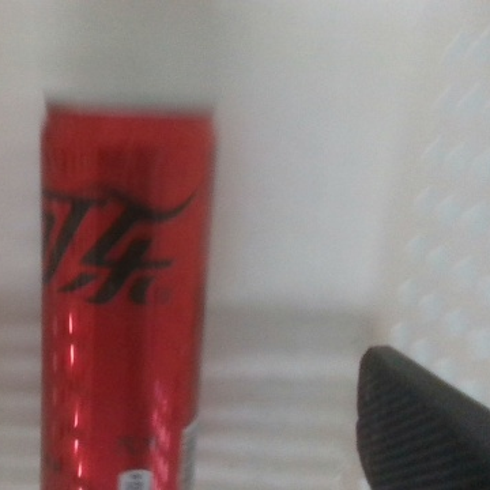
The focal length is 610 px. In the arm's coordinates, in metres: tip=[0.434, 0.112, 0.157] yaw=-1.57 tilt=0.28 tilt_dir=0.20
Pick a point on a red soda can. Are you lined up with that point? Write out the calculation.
Red soda can: pixel (125, 293)
Spot straight below the gripper: (186, 323)
Offset right in the picture: about -0.016 m
Offset up in the picture: about 0.011 m
Picture right, in the arm's axes = (cos(yaw), sin(yaw)) = (cos(-1.57), sin(-1.57)) = (0.001, -1.000)
Picture up, in the arm's axes = (-sin(yaw), cos(yaw)) = (1.000, 0.001)
Move = offset right * picture right + offset up * picture up = -0.016 * (0.001, -1.000) + 0.011 * (1.000, 0.001) = (0.011, 0.016) m
Goal = tip + move = (0.434, 0.112) + (0.011, 0.016) = (0.445, 0.128) m
Length of the move = sqrt(0.011^2 + 0.016^2) = 0.019 m
Lined up (within 0.02 m)? 0.019 < 0.02, so yes
